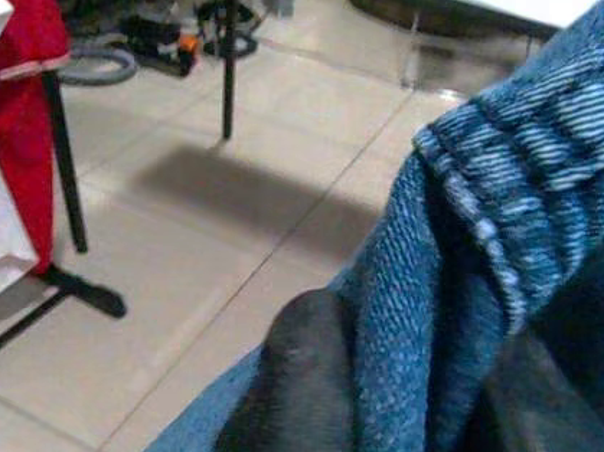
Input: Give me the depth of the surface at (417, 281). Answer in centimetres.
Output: Somewhere near 6.3 centimetres.
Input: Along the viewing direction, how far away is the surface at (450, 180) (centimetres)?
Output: The surface at (450, 180) sits about 6.4 centimetres away.
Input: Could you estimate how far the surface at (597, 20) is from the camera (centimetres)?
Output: Depth: 6.9 centimetres.
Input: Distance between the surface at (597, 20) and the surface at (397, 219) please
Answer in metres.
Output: It comes to 0.034 metres.
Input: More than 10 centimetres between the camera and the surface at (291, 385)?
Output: no
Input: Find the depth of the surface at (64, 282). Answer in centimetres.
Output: I'd estimate 107.0 centimetres.
